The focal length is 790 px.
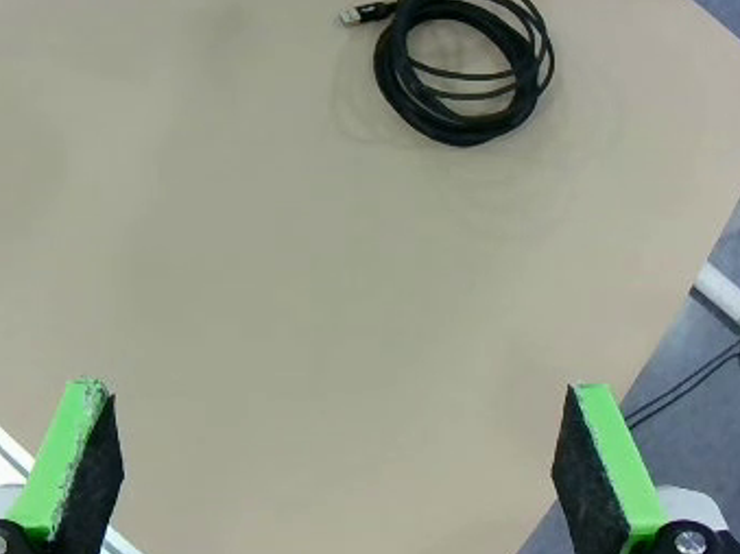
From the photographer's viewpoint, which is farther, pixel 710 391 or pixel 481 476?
pixel 710 391

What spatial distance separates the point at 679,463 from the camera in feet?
4.755

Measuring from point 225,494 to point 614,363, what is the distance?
0.919 feet

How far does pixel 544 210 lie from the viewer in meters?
0.562

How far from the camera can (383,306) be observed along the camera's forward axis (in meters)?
0.533

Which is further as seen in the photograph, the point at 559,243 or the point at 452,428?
the point at 559,243

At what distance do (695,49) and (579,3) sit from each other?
10.8 cm

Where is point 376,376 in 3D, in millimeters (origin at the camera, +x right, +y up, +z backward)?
(5, -66, -524)

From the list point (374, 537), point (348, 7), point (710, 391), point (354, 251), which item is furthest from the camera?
point (710, 391)

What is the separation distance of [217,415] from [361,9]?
0.307 metres

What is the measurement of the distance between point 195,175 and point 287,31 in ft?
0.422

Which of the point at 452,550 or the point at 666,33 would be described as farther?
the point at 666,33

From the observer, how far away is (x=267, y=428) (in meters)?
0.509

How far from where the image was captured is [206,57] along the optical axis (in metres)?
0.550

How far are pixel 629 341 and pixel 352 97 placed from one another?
0.265 m

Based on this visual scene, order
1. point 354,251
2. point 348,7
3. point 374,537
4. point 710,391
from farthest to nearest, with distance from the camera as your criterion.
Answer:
point 710,391, point 348,7, point 354,251, point 374,537

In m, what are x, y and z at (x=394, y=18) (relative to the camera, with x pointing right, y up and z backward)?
(0.019, 0.184, -0.548)

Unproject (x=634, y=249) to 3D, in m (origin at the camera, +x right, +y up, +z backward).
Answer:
(0.194, 0.017, -0.565)

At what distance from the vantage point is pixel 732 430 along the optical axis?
1474 mm

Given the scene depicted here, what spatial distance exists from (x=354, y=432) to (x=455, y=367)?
80 mm

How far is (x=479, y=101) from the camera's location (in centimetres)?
57.1

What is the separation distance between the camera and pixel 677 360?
4.870 feet

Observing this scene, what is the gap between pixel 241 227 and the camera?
0.530 meters
